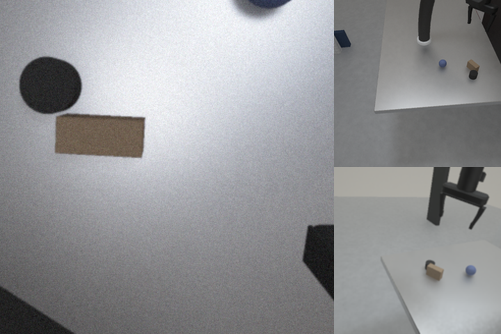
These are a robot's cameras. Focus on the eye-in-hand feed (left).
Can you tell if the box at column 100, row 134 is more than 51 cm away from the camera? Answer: No.
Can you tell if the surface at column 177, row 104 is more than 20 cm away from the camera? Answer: Yes.
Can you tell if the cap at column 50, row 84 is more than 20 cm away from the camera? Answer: Yes.
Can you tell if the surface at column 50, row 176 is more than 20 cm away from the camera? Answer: Yes.
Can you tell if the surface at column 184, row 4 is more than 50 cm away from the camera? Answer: No.
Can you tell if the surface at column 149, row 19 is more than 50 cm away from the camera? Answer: No.
